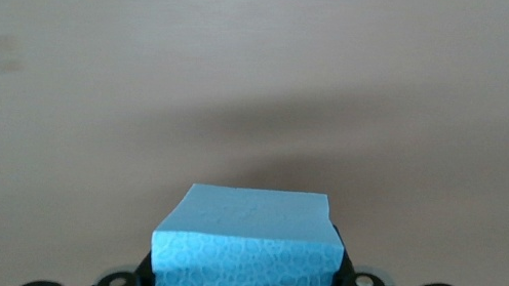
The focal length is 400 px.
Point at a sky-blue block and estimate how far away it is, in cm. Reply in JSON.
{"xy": [245, 258], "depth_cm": 12.4}
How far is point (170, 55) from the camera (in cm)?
31.2
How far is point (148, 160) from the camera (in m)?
0.319
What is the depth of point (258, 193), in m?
0.172
